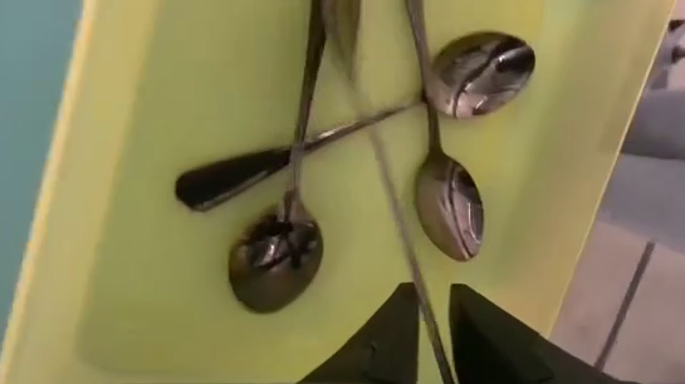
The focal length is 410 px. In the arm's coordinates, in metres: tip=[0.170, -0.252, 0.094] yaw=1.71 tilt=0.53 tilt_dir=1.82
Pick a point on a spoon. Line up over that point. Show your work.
Spoon: pixel (275, 255)
Going straight down, the gripper lands at: (318, 220)
Gap right in the image ≈ -0.020 m
Gap up in the image ≈ -0.013 m
Image right, in the arm's axes = (cos(yaw), sin(yaw)) = (cos(1.71), sin(1.71)) = (-0.139, 0.990)
Image up, in the arm's axes = (-sin(yaw), cos(yaw)) = (-0.990, -0.139)
Move = gap right · image right + gap up · image up = -0.020 · (-0.139, 0.990) + (-0.013) · (-0.990, -0.139) = (0.016, -0.018) m
Target = tip + move = (0.170, -0.252) + (0.016, -0.018) = (0.186, -0.270) m
Length of the move = √(0.016² + (-0.018)²) = 0.024 m
Lined up before moving (within 0.02 m)? 0.024 ≥ 0.02, so no
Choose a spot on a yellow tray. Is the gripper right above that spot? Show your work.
Yellow tray: pixel (184, 83)
Going straight down, the gripper lands at: (318, 220)
Gap right in the image ≈ -0.047 m
Gap up in the image ≈ 0.059 m
Image right, in the arm's axes = (cos(yaw), sin(yaw)) = (cos(1.71), sin(1.71)) = (-0.139, 0.990)
Image up, in the arm's axes = (-sin(yaw), cos(yaw)) = (-0.990, -0.139)
Move = gap right · image right + gap up · image up = -0.047 · (-0.139, 0.990) + 0.059 · (-0.990, -0.139) = (-0.052, -0.055) m
Target = tip + move = (0.170, -0.252) + (-0.052, -0.055) = (0.118, -0.307) m
Length of the move = √((-0.052)² + (-0.055)²) = 0.076 m
Lined up (within 0.02 m)? 0.076 ≥ 0.02, so no
